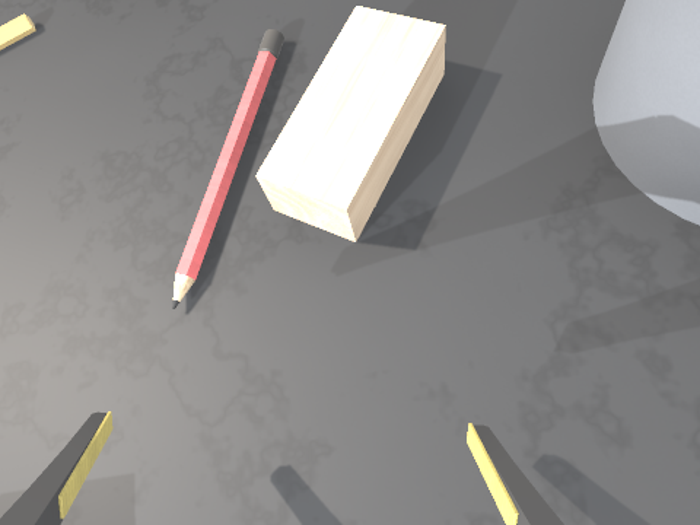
Which is nearer to the fingers' tips: the point at [662, 365] or the point at [149, 12]?
closer: the point at [662, 365]

what in-plane offset gets the end effector aligned with the pencil in the wrist cam view
Give it in centimetres. No need to be exact.
About 2 cm to the left and 5 cm up.

Is the block on the left or right of the gripper as seen in the photo?
For the block, it's right.

In order to align with the point at [655, 26], should the arm translate left or right?
Should be right.

